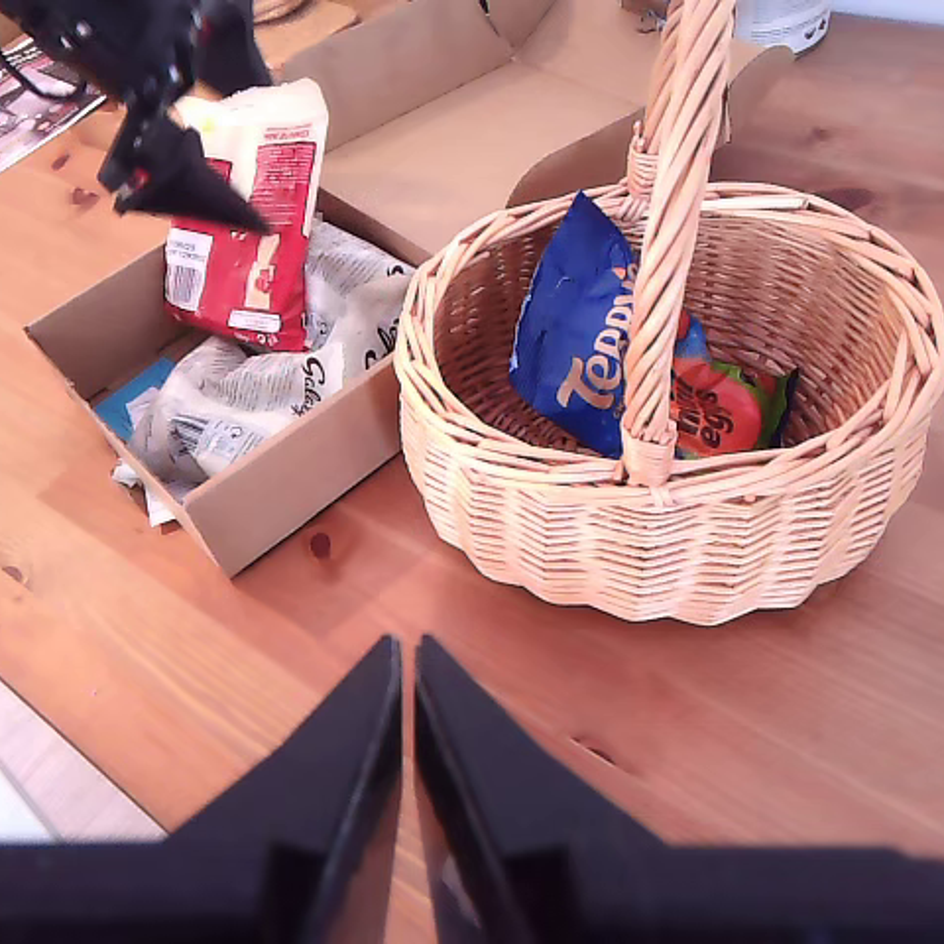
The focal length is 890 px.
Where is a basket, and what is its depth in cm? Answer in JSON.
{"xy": [644, 535], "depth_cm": 33.4}
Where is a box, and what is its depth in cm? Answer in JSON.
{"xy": [472, 113], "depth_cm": 61.5}
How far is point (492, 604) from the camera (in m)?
0.429
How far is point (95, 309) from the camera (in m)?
0.536
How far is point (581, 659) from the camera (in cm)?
40.3
